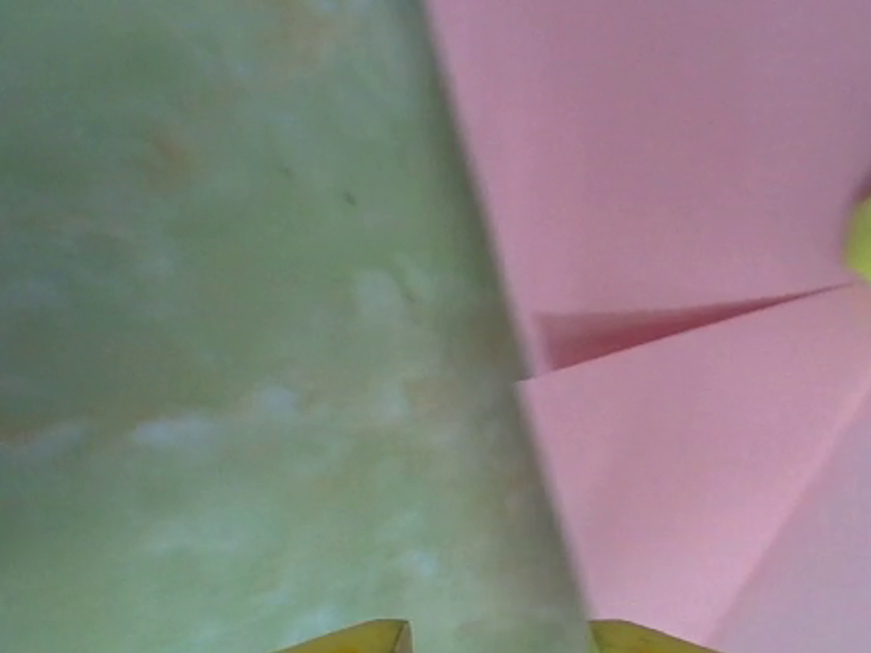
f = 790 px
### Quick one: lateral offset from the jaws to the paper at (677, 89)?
4.0 cm right.

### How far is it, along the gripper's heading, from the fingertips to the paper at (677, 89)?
12.0 cm.

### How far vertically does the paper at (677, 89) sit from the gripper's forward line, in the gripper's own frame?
4.0 cm up.

